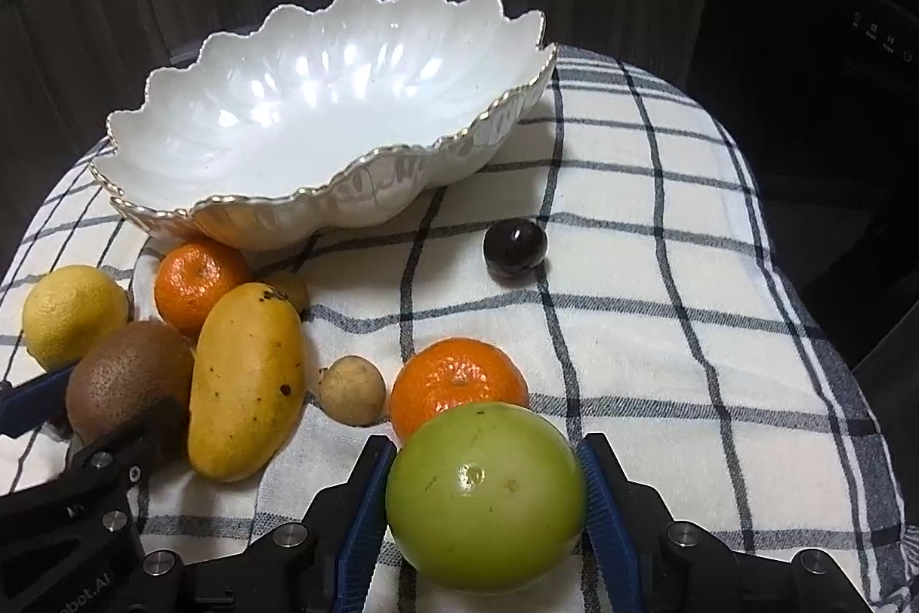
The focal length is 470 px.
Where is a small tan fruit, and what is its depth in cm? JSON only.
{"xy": [350, 385], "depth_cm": 15.8}
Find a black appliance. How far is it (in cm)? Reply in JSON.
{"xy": [849, 91], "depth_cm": 33.0}
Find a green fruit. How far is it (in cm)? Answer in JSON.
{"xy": [485, 490], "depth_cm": 8.6}
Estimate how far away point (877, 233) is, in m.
0.336
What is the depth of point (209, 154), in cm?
27.3
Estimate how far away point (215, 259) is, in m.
0.177
